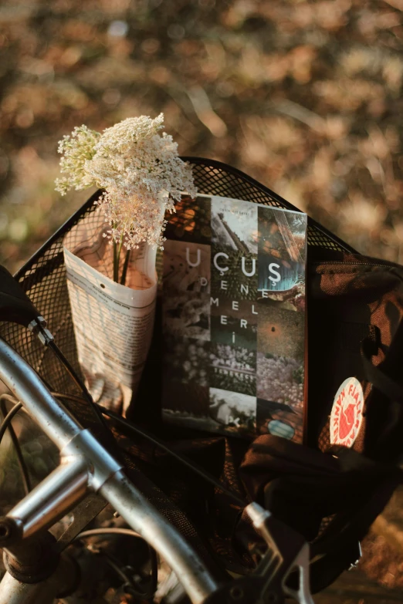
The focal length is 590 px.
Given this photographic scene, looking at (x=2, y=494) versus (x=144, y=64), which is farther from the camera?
(x=144, y=64)

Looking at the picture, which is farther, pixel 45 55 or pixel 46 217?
pixel 45 55

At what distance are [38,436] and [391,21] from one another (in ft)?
5.59

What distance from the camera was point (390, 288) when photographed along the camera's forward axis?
59cm

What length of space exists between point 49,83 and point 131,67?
11.1 inches

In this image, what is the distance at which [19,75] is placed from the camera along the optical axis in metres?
1.98

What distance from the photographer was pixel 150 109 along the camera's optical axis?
1.88 m

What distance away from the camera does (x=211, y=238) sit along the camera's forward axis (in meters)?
0.70

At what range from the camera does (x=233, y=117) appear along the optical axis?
1901 millimetres

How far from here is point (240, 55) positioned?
2002mm

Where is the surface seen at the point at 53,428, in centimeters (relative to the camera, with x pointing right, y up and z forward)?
(-13, -11, 52)

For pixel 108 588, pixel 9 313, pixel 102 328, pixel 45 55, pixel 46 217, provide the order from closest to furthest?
1. pixel 9 313
2. pixel 102 328
3. pixel 108 588
4. pixel 46 217
5. pixel 45 55

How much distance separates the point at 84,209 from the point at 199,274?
16 cm

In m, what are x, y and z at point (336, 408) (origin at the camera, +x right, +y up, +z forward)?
(0.15, -0.12, 0.65)

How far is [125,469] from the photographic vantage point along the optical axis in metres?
0.52

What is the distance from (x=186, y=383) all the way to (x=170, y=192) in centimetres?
26

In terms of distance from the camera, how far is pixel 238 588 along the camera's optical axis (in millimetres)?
411

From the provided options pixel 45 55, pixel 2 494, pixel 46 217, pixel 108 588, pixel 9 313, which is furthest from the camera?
pixel 45 55

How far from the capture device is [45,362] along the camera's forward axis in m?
0.78

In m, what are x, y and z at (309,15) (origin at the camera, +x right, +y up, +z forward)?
(0.37, 0.98, 2.01)

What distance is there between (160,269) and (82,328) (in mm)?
157

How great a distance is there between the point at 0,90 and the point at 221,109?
2.44ft

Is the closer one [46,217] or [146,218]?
[146,218]
